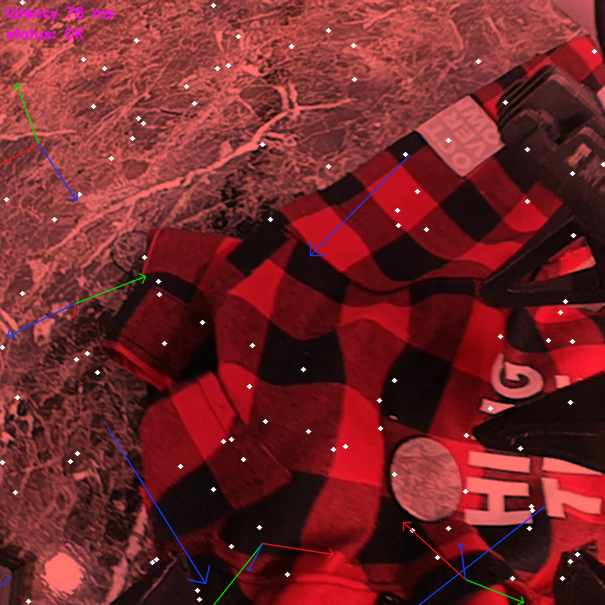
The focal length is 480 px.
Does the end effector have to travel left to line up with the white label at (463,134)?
no
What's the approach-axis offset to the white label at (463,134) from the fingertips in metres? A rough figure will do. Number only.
0.31
